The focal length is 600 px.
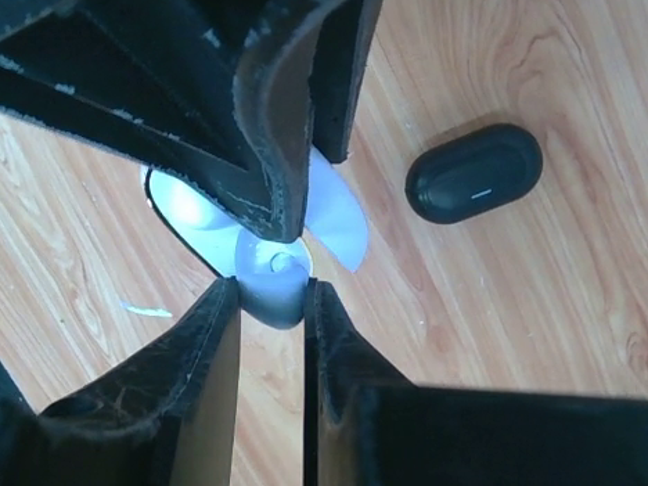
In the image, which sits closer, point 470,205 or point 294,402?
point 294,402

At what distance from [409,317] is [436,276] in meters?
0.03

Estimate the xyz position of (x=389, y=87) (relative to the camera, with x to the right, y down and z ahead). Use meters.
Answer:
(0.033, -0.079, 0.302)

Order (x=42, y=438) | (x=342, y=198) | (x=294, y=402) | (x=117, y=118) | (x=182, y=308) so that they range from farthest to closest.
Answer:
1. (x=182, y=308)
2. (x=342, y=198)
3. (x=117, y=118)
4. (x=294, y=402)
5. (x=42, y=438)

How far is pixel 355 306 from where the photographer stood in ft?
1.13

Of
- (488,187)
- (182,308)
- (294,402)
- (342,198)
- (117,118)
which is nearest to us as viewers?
(294,402)

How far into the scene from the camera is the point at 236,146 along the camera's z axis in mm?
103

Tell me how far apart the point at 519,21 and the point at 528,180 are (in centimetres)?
7.7

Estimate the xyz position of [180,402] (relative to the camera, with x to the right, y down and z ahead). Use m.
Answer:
(-0.018, 0.020, 0.074)

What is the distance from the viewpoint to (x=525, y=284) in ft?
1.09

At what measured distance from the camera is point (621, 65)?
11.45 inches

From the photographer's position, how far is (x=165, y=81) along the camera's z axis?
0.305 ft

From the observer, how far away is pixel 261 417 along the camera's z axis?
37.3 centimetres

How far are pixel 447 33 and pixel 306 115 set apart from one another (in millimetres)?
227

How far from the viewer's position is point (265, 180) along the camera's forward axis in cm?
11.2

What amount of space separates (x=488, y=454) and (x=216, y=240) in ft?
0.40

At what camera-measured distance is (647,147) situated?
0.992 ft

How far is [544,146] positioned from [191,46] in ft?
0.86

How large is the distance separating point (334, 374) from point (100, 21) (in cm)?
6.2

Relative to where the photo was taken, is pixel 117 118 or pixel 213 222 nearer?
pixel 117 118

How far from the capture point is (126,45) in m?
0.09

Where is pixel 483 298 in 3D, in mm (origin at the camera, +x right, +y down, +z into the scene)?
(88, 30, 335)

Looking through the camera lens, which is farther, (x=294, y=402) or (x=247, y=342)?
(x=247, y=342)
